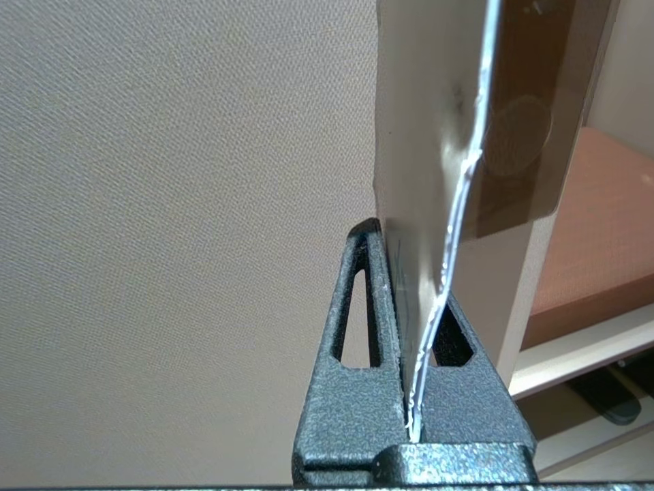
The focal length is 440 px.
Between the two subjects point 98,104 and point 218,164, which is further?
point 218,164

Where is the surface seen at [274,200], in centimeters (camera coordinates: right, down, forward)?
(-2.2, -1.9, 18.9)

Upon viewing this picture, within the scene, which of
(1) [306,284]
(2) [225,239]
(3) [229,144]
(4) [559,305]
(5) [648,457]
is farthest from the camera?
(5) [648,457]

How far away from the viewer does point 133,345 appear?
0.677 feet

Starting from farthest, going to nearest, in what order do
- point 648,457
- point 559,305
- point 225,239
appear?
point 648,457 → point 559,305 → point 225,239

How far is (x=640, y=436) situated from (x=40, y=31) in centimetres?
122.4

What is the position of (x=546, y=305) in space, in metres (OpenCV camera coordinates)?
(0.306, 0.083, 0.602)

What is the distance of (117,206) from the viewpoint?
167mm

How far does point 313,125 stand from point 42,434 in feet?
0.649

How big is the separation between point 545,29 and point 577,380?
99.8 cm

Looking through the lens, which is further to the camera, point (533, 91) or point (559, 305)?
point (559, 305)

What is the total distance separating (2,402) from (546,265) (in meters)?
0.662

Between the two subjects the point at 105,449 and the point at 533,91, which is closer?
the point at 533,91

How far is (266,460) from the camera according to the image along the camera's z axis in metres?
0.302

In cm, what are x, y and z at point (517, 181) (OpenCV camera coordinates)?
(8.9, -3.0, 20.4)

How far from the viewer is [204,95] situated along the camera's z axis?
6.12 inches

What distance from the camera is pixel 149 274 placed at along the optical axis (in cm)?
18.8

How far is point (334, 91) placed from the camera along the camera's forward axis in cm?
17.1

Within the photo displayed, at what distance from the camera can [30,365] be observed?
0.634 feet

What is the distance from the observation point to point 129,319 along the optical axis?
0.198m

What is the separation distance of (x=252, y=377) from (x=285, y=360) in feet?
0.067

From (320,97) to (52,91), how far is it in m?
0.088

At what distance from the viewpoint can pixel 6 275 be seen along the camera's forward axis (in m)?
0.168
